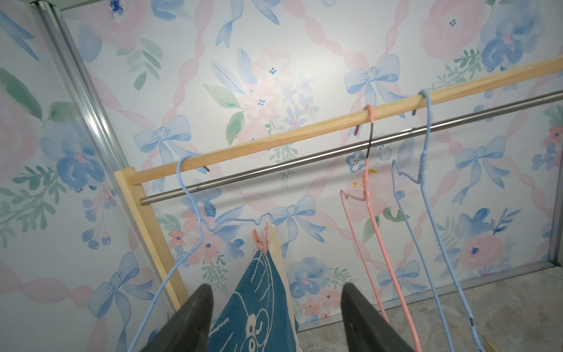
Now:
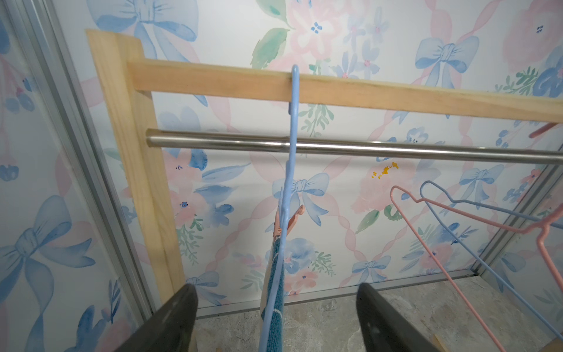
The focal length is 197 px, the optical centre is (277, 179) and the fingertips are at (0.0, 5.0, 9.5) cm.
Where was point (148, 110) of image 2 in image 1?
[140, 190]
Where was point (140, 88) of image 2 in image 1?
[134, 184]
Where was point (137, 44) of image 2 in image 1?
[130, 169]
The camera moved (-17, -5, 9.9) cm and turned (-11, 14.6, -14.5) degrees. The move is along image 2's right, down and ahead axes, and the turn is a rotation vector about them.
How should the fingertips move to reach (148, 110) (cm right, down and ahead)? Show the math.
Same point in image 1: (140, 190)
Lens distortion: small
Corrected for the turn = (140, 190) rotated by (11, -14.6, 14.5) degrees = (49, 97)
Shift in x = 49 − 148 = -99 px
Pixels from centre = 49 − 277 = -228 px
Depth = (focal length × move right − pixels from centre × move ahead) / shift = (197 × (-17) − (-228) × 9.9) / (-99) = (-3349 − (-2257.2)) / (-99) = -1091.8 / (-99) = 11.0 cm
Right of the camera ≈ -7.2 cm
Down from the camera ≈ -3.6 cm
From the fingertips = (right, down, depth) − fingertips = (-7.2, -3.6, 11.0) − (0.0, 5.0, 9.5) = (-7.2, -8.6, 1.5) cm
Between the fingers? no
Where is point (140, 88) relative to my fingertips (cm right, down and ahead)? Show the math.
Same point in image 1: (134, 184)
Lens distortion: small
Corrected for the turn = (134, 184) rotated by (11, -14.6, 14.5) degrees = (40, 86)
Shift in x = 40 − 140 = -100 px
Pixels from centre = 40 − 277 = -237 px
Depth = (focal length × move right − pixels from centre × move ahead) / shift = (197 × (-17) − (-237) × 9.9) / (-100) = (-3349 − (-2346.3)) / (-100) = -1002.7 / (-100) = 10.0 cm
Right of the camera ≈ -6.9 cm
Down from the camera ≈ -4.3 cm
From the fingertips = (right, down, depth) − fingertips = (-6.9, -4.3, 10.0) − (0.0, 5.0, 9.5) = (-6.9, -9.3, 0.5) cm
Between the fingers? no
